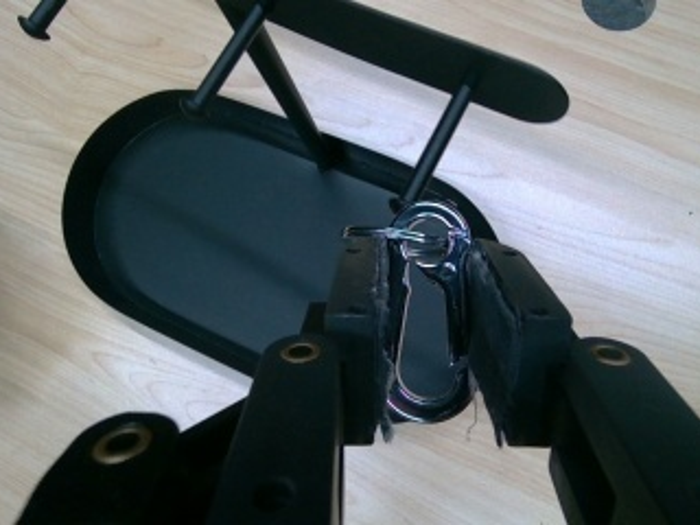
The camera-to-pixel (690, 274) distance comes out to 27.7 cm.
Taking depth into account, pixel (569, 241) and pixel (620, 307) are 5.1 cm apart.
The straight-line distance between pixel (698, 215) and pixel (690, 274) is 3.9 cm.
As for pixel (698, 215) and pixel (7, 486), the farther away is pixel (7, 486).
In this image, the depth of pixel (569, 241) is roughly 29.4 cm.
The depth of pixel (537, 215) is 30.0 cm.
